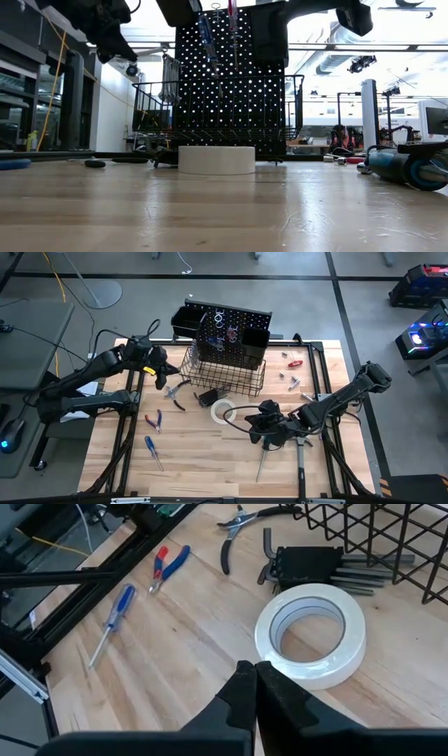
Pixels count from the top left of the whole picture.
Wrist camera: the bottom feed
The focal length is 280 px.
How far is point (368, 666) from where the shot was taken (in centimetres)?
28.1

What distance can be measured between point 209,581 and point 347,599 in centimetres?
22.8

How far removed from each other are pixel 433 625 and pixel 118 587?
0.522 m

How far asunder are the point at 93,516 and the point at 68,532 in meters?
0.370

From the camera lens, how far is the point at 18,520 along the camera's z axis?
2.330 ft

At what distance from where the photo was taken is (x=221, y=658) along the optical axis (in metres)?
0.366

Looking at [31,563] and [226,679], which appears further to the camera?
[31,563]

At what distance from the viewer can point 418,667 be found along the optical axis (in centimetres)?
26.0

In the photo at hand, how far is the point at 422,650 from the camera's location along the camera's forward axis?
10.44 inches

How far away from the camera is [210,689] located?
35.2 centimetres

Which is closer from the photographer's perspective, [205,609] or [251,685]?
[251,685]

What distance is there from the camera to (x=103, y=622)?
52.7cm

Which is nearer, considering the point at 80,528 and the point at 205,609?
the point at 205,609

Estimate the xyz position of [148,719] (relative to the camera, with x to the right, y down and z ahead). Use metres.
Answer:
(-0.101, 0.120, 0.371)

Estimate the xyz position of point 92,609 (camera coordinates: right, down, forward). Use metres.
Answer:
(-0.270, -0.042, 0.566)

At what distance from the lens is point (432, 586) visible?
289 mm

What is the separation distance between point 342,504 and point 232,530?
18.0 centimetres
